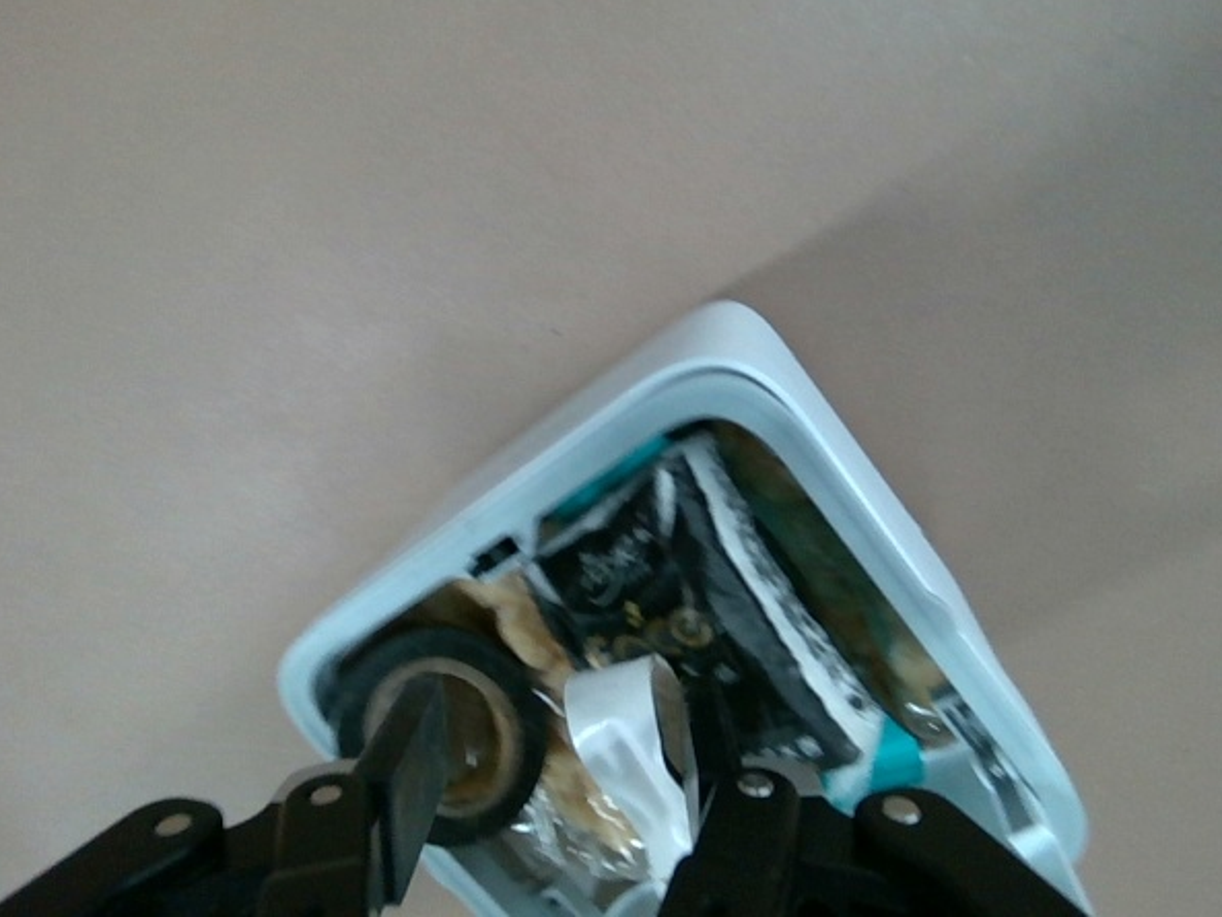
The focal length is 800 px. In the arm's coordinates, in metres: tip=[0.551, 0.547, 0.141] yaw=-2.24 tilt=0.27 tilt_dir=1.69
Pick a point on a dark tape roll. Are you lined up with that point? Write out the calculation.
Dark tape roll: pixel (495, 709)
Spot straight below the gripper: (581, 660)
Gap right in the picture ≈ -0.021 m
Gap up in the picture ≈ -0.014 m
Picture right, in the arm's axes = (cos(yaw), sin(yaw)) = (cos(-2.24), sin(-2.24)) = (-0.620, -0.784)
Picture up, in the arm's axes = (-sin(yaw), cos(yaw)) = (0.784, -0.620)
Move = gap right × picture right + gap up × picture up = -0.021 × (-0.620, -0.784) + (-0.014) × (0.784, -0.620) = (0.002, 0.025) m
Goal = tip + move = (0.551, 0.547) + (0.002, 0.025) = (0.553, 0.572) m
Length of the move = √(0.002² + 0.025²) = 0.025 m
Lined up (within 0.02 m)? 0.025 ≥ 0.02, so no
